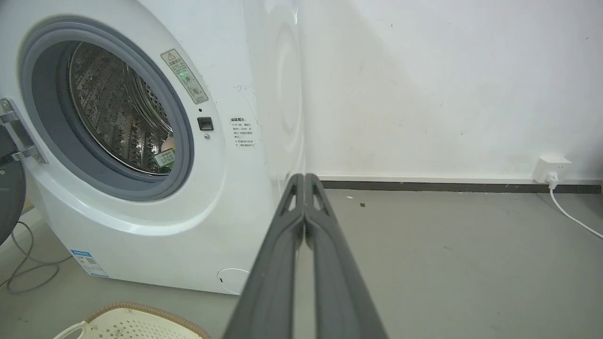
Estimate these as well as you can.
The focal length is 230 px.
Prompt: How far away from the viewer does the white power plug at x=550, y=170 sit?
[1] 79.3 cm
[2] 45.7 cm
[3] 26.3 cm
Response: 1

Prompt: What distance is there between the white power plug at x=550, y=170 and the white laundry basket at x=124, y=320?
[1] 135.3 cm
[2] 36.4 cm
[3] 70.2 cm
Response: 1

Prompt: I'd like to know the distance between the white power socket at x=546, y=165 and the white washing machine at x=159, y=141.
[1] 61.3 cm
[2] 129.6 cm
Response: 2

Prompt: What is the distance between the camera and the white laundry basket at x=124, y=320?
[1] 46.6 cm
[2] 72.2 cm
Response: 1

